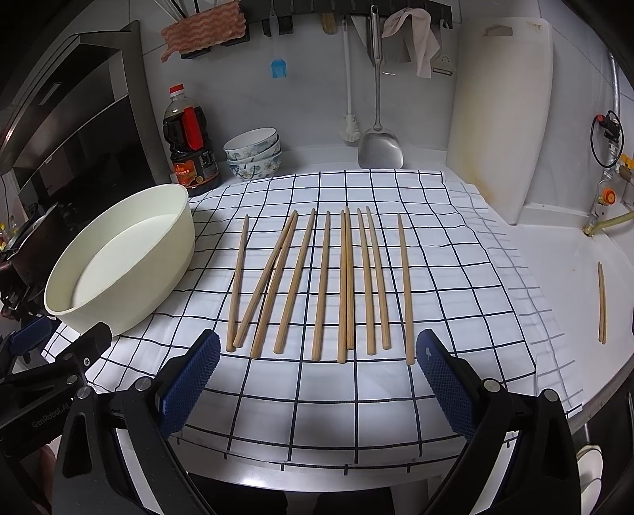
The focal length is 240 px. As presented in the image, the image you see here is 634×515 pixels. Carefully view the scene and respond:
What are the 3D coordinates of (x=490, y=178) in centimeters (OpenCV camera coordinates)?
(32.7, -17.5, 35.4)

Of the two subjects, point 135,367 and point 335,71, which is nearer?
point 135,367

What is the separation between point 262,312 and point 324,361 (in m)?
0.08

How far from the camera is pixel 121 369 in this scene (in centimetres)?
18.5

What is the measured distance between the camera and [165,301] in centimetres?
26.0

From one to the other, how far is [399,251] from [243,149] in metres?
0.33

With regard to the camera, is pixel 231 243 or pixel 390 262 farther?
pixel 231 243

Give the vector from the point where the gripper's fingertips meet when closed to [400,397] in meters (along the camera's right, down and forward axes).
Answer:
(0.064, 0.065, 0.037)

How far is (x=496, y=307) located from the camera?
217 millimetres

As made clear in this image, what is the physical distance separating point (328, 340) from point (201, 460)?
0.16 metres

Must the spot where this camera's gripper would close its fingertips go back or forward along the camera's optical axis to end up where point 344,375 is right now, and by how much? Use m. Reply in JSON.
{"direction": "forward", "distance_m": 0.059}

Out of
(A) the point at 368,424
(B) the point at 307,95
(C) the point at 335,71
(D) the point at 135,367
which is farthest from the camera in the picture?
(B) the point at 307,95

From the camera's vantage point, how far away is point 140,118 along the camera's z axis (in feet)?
1.20

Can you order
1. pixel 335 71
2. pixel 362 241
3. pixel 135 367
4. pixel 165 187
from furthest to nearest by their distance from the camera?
pixel 335 71 > pixel 165 187 > pixel 362 241 > pixel 135 367

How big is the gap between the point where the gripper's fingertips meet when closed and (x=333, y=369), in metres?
0.08

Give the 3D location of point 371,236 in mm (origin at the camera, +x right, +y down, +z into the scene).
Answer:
(71, -46, 321)

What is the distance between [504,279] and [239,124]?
1.939 ft

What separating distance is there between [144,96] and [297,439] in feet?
2.33

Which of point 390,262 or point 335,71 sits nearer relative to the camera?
point 390,262

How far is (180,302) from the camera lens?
257mm

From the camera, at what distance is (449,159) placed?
491 mm

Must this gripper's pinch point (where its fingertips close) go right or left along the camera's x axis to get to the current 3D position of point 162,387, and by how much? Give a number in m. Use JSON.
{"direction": "left", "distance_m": 0.053}

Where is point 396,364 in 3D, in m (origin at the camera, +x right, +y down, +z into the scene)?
(0.067, 0.081, 0.191)

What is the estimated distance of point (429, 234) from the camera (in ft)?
1.03

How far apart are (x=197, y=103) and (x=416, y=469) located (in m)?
0.65

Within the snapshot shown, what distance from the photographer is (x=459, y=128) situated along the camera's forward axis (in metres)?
0.42

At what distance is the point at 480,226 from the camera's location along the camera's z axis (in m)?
0.32
